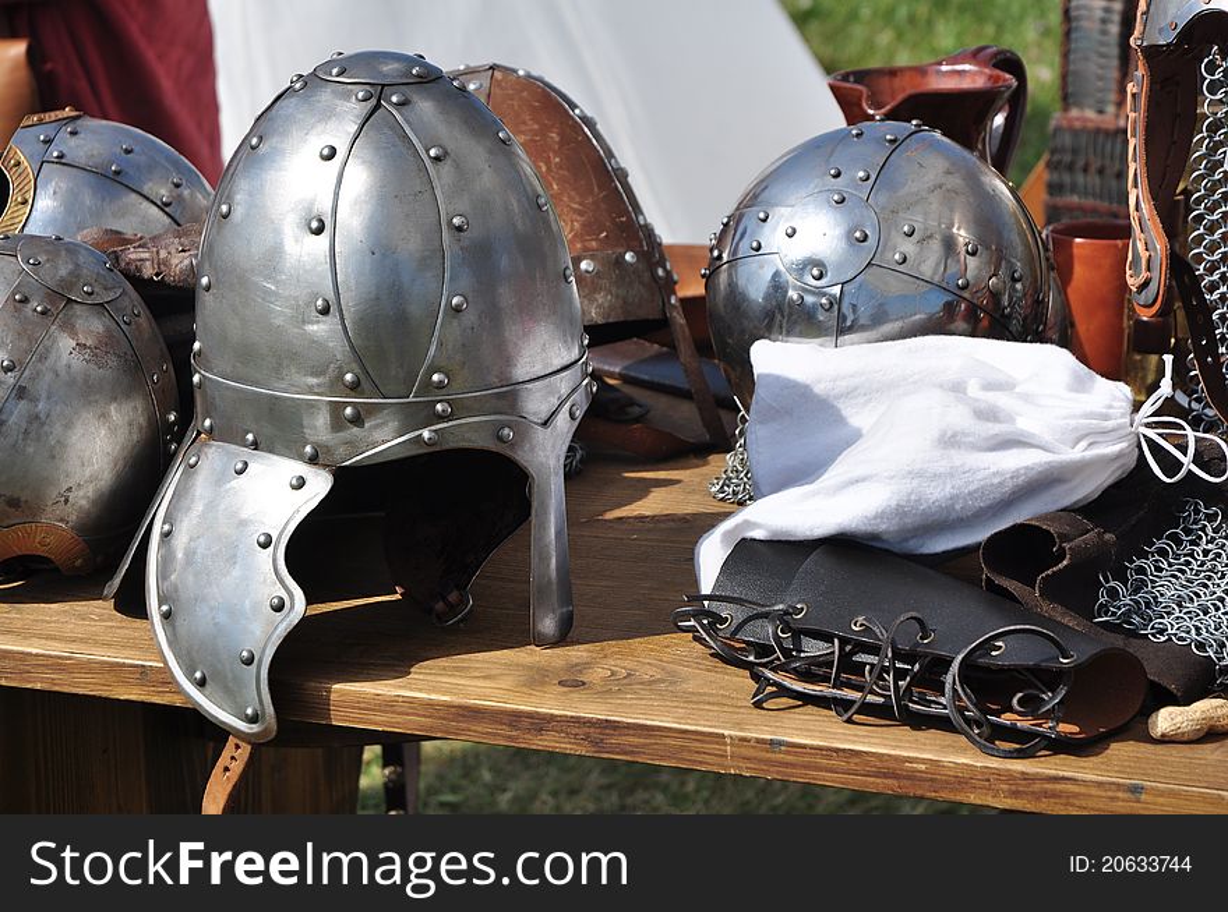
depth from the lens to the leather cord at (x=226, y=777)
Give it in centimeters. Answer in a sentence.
The depth of the leather cord at (x=226, y=777) is 122.3 cm.
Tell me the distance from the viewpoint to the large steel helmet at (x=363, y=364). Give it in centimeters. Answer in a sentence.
Along the camera's viewing axis, the large steel helmet at (x=363, y=364) is 116.4 cm out.
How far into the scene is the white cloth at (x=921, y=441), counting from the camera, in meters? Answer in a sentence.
The white cloth at (x=921, y=441) is at a depth of 1.243 m.
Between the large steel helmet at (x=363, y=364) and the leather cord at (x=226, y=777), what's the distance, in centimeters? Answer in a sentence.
The large steel helmet at (x=363, y=364) and the leather cord at (x=226, y=777) are 24.2 cm apart.
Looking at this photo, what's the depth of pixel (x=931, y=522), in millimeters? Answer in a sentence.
The depth of pixel (x=931, y=522) is 1232 mm.
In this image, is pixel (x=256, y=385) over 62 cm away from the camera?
Yep.
